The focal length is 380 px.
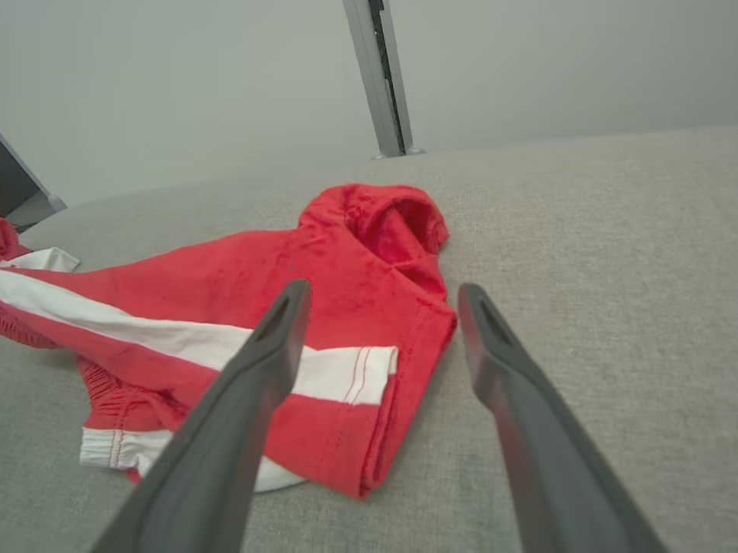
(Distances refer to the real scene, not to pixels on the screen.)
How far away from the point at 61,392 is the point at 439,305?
0.251 meters

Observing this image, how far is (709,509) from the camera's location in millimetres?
120

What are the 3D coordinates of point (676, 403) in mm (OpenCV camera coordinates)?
(127, 53, 146)

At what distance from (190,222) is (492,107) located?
0.505 m

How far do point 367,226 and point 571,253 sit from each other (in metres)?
0.124

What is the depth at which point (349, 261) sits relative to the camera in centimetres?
20.6

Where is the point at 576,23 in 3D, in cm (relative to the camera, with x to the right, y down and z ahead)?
(29.5, -36.0, 50.7)

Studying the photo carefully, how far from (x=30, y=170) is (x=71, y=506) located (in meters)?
1.192

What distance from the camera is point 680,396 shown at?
14.7 centimetres

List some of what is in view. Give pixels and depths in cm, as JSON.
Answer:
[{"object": "garment", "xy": [244, 284], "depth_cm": 22.6}]

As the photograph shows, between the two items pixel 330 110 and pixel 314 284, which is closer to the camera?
pixel 314 284

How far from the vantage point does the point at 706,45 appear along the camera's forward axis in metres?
0.477

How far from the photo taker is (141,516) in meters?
0.052

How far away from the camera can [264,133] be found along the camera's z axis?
0.752 meters

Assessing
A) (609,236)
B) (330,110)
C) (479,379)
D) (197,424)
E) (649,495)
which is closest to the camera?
(197,424)

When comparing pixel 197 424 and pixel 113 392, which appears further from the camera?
pixel 113 392

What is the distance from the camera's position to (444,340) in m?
0.170

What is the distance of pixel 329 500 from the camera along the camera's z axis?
15.7 cm
